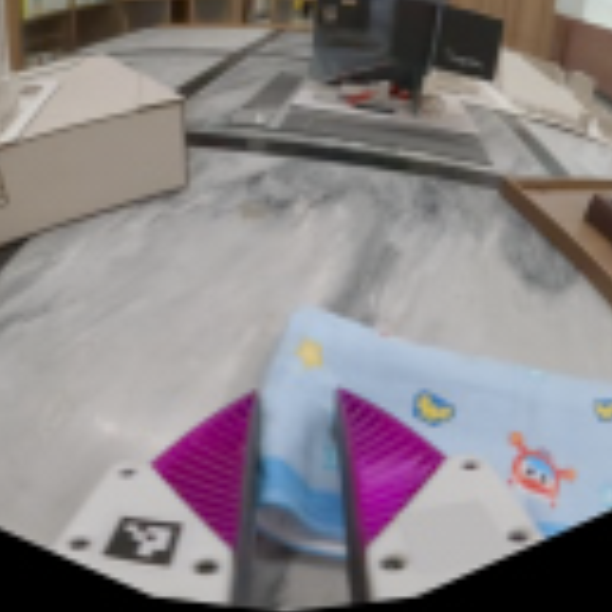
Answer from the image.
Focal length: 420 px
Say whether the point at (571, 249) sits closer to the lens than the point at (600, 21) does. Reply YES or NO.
YES
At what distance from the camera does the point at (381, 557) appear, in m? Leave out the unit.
0.074
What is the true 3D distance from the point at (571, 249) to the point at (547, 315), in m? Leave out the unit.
0.101
